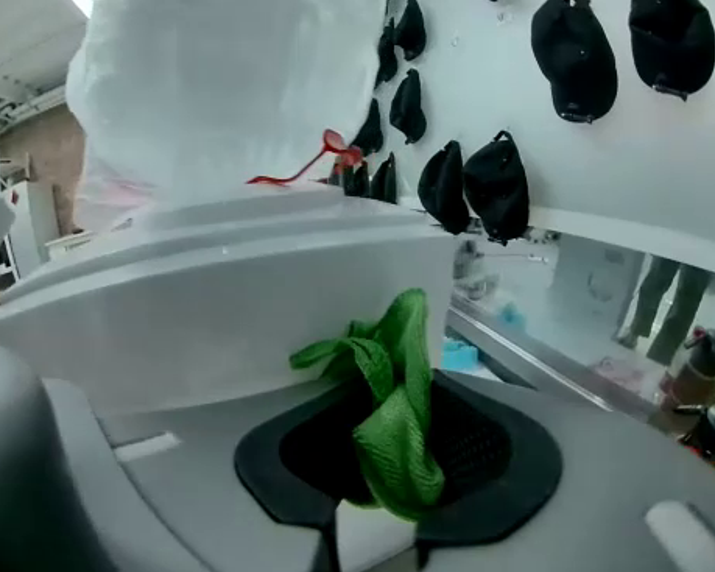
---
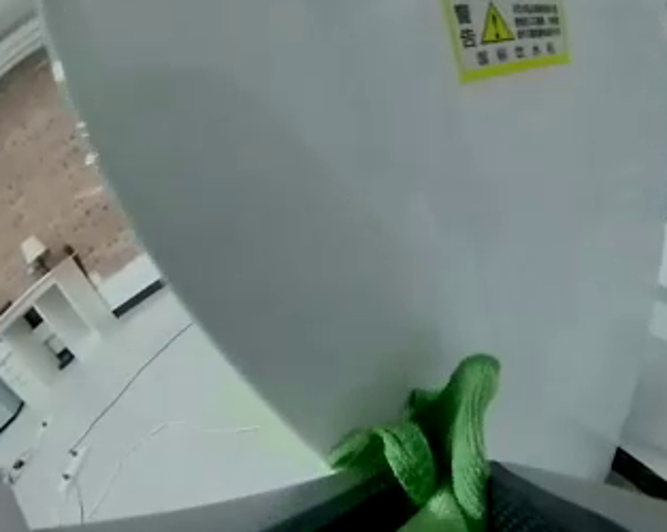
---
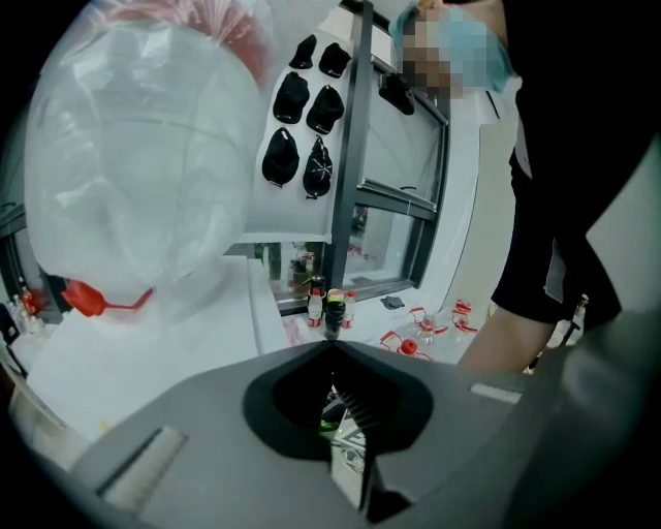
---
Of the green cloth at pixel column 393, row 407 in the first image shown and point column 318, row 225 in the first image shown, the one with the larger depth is point column 318, row 225 in the first image shown.
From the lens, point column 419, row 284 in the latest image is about 123.0 cm away.
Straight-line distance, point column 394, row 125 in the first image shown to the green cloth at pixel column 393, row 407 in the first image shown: 84.4 cm.
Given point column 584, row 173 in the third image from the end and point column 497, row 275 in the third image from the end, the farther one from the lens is point column 497, row 275 in the third image from the end.
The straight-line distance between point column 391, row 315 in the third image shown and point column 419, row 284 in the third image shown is 54.1 cm.
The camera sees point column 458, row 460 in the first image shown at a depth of 7.7 cm.
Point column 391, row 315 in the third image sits 89.2 cm from the camera.
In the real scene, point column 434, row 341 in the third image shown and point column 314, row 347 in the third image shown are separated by 76.8 cm, point to point.
